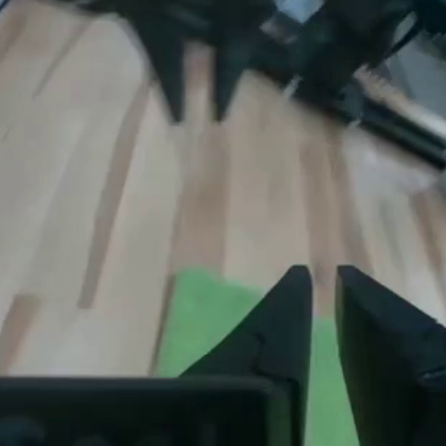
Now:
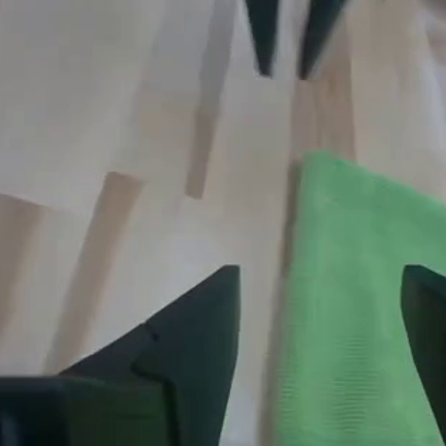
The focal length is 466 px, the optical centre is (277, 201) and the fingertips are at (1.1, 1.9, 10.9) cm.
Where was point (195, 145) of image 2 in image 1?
[88, 266]
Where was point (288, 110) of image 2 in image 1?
[169, 231]
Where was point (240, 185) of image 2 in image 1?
[124, 296]
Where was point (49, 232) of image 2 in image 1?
out of view
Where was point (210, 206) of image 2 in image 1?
[98, 315]
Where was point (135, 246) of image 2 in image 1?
[32, 352]
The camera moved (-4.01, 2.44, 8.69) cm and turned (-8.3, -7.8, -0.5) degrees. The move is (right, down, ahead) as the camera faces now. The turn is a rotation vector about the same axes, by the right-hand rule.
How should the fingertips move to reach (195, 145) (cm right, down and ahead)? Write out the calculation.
Match in image 1: (88, 266)
Lens distortion: small
Without the rotation = (88, 266) rotated by (8.3, 7.8, 0.5) degrees = (160, 195)
Shift in y = 195 - 145 = 50 px
Pixels from centre = 195 - 201 = -6 px
Depth = (focal length * move down - pixels from centre * move ahead) / shift = (466 * 2.44 - (-6) * 8.69) / 50 = (1137.04 - (-52.14)) / 50 = 1189.18 / 50 = 23.8 cm
Right of the camera = (x - centre x) * depth / focal length = (195 - 277) * 23.8 / 466 = -4.2 cm
Down from the camera = (y - centre y) * depth / focal length = (145 - 201) * 23.8 / 466 = -2.9 cm
Offset = (right, down, depth) - fingertips = (-4.2, -2.9, 23.8) - (1.1, 1.9, 10.9) = (-5.3, -4.8, 12.9) cm
Between the fingers? no
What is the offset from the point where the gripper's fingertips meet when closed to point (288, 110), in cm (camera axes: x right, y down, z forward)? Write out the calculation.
Match in image 1: (169, 231)
Lens distortion: small
Without the rotation = (169, 231) rotated by (8.3, 7.8, 0.5) degrees = (234, 163)
Shift in x = 234 - 288 = -54 px
Pixels from centre = 234 - 277 = -43 px
Depth = (focal length * move right - pixels from centre * move ahead) / shift = (466 * (-4.01) - (-43) * 8.69) / (-54) = (-1868.66 - (-373.67)) / (-54) = -1494.99 / (-54) = 27.7 cm
Right of the camera = (x - centre x) * depth / focal length = (288 - 277) * 27.7 / 466 = 0.7 cm
Down from the camera = (y - centre y) * depth / focal length = (110 - 201) * 27.7 / 466 = -5.4 cm
Offset = (right, down, depth) - fingertips = (0.7, -5.4, 27.7) - (1.1, 1.9, 10.9) = (-0.4, -7.3, 16.8) cm
Between the fingers? no
